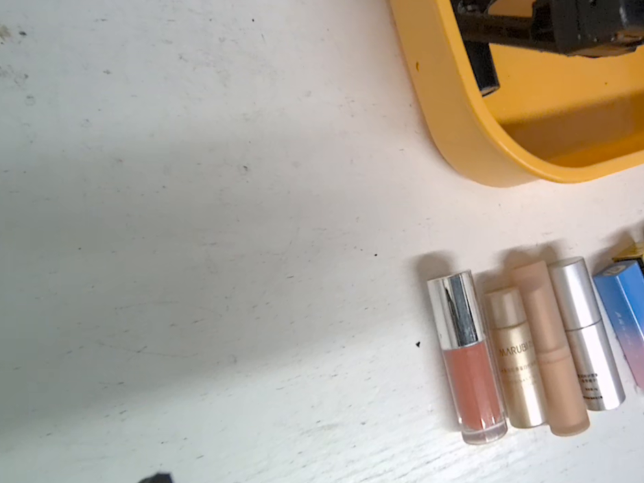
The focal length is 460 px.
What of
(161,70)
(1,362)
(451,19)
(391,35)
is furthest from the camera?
(391,35)

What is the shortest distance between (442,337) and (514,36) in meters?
0.132

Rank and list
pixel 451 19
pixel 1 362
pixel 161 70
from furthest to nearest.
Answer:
1. pixel 161 70
2. pixel 1 362
3. pixel 451 19

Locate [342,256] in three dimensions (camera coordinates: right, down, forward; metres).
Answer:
(0.012, 0.006, 0.219)

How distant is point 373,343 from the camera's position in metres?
0.217

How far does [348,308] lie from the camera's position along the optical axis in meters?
0.217

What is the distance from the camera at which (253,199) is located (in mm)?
216

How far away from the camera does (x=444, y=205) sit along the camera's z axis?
231 millimetres

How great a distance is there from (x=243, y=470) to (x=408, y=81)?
185 mm

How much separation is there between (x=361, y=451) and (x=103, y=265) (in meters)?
0.129

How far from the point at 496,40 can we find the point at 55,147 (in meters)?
0.186

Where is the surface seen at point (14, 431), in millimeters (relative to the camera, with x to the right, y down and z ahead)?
(-105, 63, 193)

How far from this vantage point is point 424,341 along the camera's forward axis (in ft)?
0.728

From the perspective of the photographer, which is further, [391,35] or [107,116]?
[391,35]

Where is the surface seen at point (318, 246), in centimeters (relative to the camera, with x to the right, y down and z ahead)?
(0.1, 0.2, 21.8)

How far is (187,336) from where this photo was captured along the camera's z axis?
205 millimetres

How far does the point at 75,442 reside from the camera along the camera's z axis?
195mm

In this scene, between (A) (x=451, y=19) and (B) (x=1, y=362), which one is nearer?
(A) (x=451, y=19)

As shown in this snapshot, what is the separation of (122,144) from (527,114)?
7.86 inches

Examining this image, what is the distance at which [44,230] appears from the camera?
0.662 feet

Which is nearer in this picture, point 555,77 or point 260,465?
point 260,465

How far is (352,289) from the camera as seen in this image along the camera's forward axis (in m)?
0.219

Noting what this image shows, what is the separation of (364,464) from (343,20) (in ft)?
0.653
